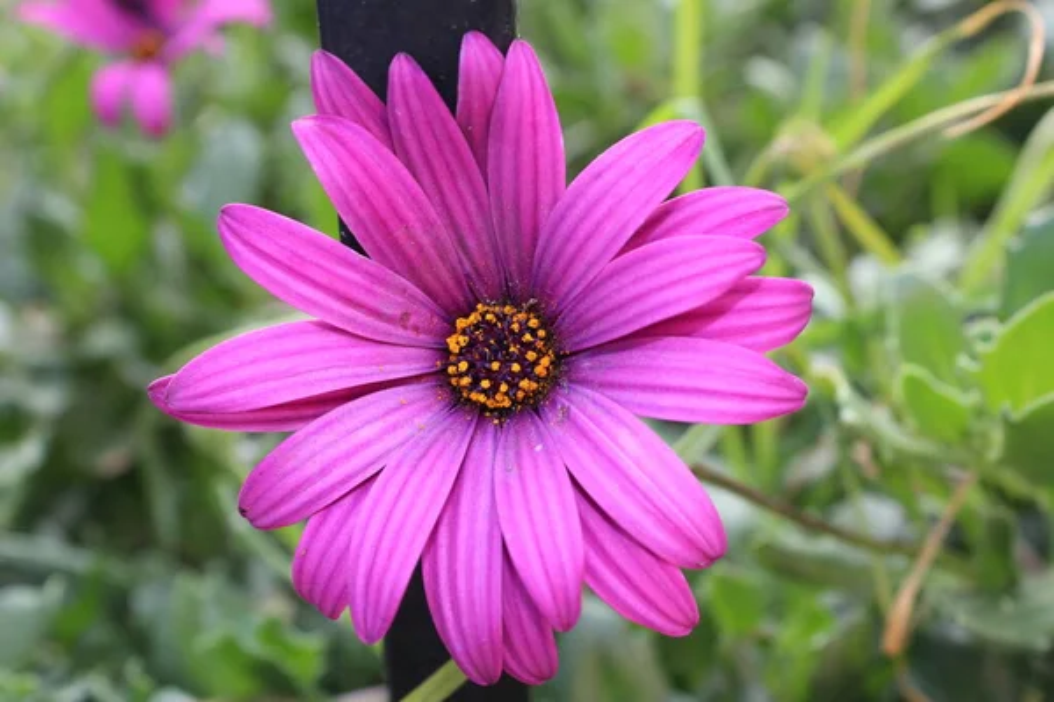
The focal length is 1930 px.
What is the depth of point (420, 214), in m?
0.19
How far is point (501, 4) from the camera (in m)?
0.19
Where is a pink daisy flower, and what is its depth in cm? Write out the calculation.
Pixel: (498, 360)
Edge pixels: (487, 681), (513, 44)
Apparent size = sqrt((513 - 487)^2 + (681 - 44)^2) = 638 px
Physical size: about 6.2 cm
Distance = focal length * physical size / apparent size = 1930 * 6.2 / 638 = 18.8 cm
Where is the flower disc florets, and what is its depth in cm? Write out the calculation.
Pixel: (501, 357)
Edge pixels: (483, 413), (517, 306)
Apparent size = sqrt((517 - 483)^2 + (413 - 306)^2) = 112 px
Physical size: about 1.2 cm
Distance = focal length * physical size / apparent size = 1930 * 1.2 / 112 = 20.7 cm
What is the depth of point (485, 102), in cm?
19.0
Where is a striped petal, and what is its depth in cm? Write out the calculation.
Pixel: (468, 565)
Edge pixels: (468, 674), (485, 422)
Apparent size = sqrt((485 - 468)^2 + (674 - 422)^2) = 253 px
Physical size: about 2.4 cm
Distance = focal length * physical size / apparent size = 1930 * 2.4 / 253 = 18.3 cm
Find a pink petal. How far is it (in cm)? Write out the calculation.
Pixel: (288, 367)
Edge pixels: (169, 388), (440, 353)
Apparent size = sqrt((440 - 169)^2 + (388 - 353)^2) = 273 px
Physical size: about 2.6 cm
Distance = focal length * physical size / apparent size = 1930 * 2.6 / 273 = 18.4 cm
